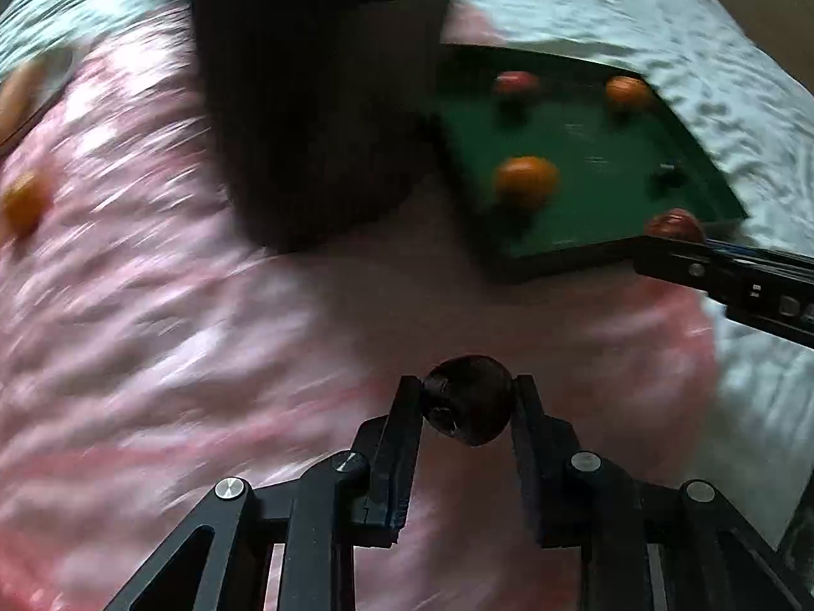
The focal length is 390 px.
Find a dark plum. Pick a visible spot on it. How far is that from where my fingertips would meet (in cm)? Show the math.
Where the fingertips would meet: pixel (461, 388), depth ≈ 13.1 cm
Dark plum: pixel (469, 408), depth ≈ 10.4 cm
Forward = object depth - fingertip depth = 10.4 - 13.1 = -2.7 cm
Right of the fingertips ≈ 0.2 cm
Down from the fingertips ≈ -0.1 cm
Distance = sqrt(forward^2 + right^2 + down^2) = sqrt((-2.7)^2 + 0.2^2 + (-0.1)^2) = 2.7 cm
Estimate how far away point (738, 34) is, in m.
0.570
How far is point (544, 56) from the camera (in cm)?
33.6
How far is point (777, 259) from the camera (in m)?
0.153
